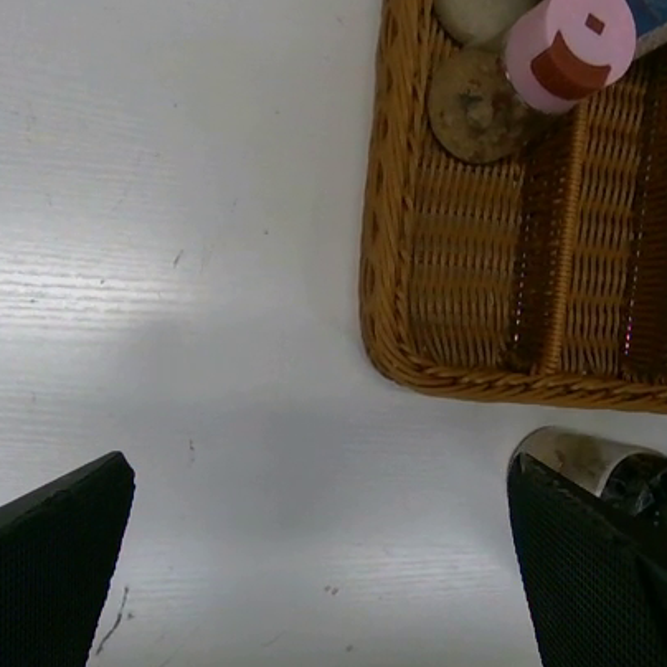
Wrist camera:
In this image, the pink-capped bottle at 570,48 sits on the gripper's right.
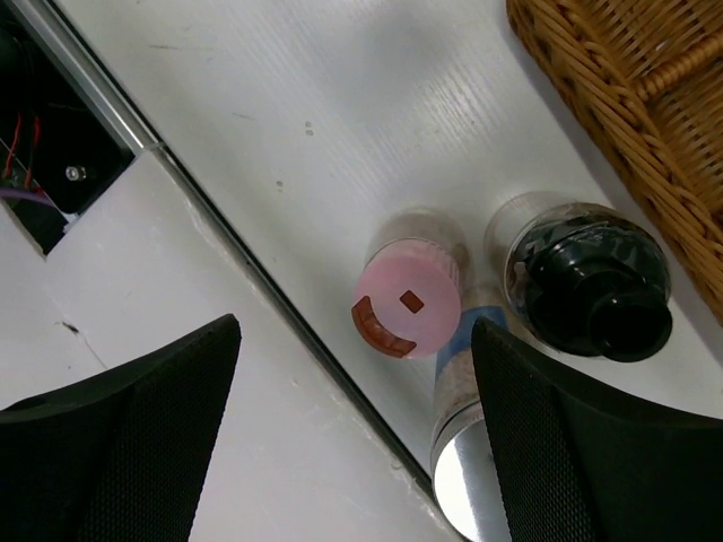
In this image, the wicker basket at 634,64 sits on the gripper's right.
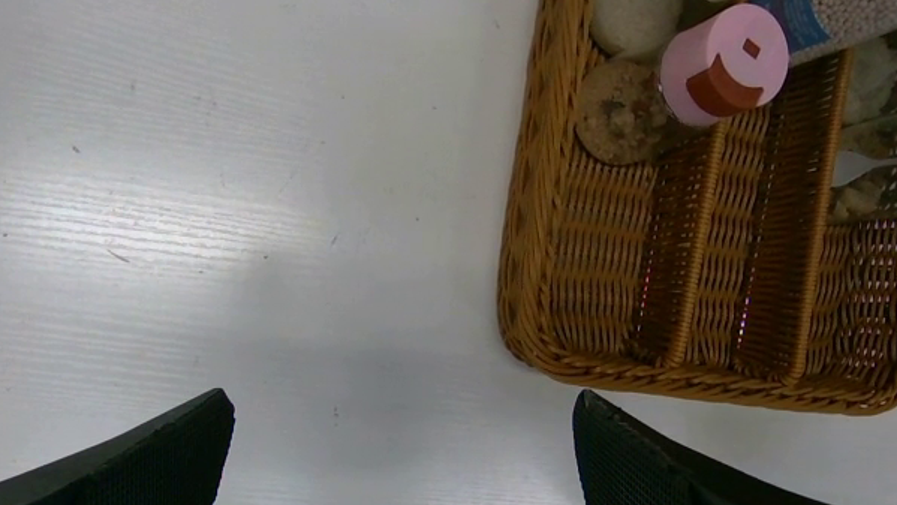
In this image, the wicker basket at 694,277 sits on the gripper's right.
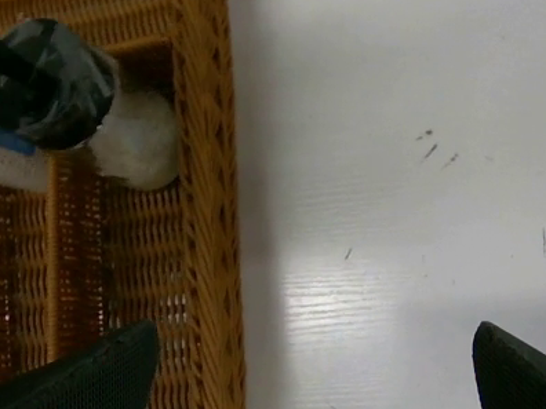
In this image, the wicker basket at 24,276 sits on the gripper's left.
